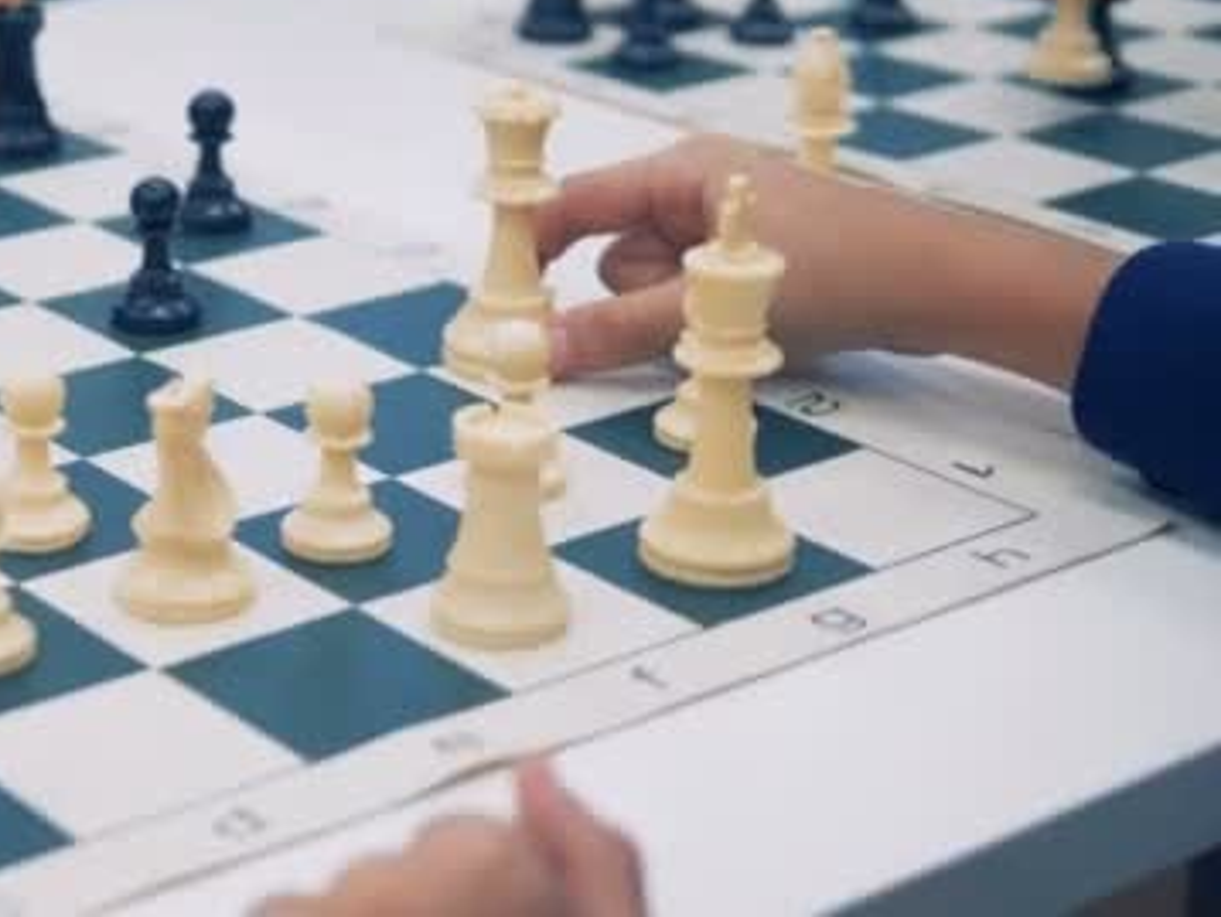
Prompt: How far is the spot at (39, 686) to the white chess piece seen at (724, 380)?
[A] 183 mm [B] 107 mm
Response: A

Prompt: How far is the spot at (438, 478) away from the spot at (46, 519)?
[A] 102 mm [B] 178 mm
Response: A

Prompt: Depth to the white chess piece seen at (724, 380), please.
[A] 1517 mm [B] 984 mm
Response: B

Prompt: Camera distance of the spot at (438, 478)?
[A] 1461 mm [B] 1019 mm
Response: B

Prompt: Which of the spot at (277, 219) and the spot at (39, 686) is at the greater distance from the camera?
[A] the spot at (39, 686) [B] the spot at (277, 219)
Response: B

